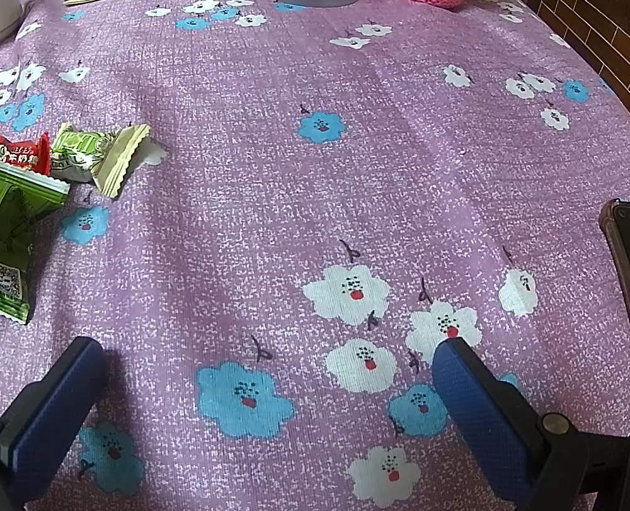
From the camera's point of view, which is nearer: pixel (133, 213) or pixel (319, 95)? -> pixel (133, 213)
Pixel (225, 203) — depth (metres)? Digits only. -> 0.142
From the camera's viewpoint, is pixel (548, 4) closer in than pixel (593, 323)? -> No
